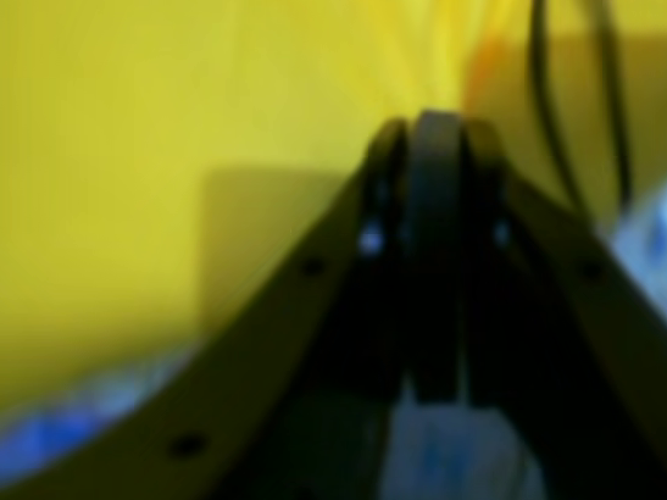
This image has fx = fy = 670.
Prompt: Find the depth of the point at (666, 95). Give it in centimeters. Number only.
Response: 11.6

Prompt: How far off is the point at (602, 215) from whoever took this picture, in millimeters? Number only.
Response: 119

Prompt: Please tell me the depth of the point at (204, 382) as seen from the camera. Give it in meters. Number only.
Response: 0.070

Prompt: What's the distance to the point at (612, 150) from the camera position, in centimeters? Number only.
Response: 11.7

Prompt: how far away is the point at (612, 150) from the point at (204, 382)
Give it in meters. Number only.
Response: 0.085

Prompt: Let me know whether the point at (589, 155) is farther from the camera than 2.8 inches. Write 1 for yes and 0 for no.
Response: 1

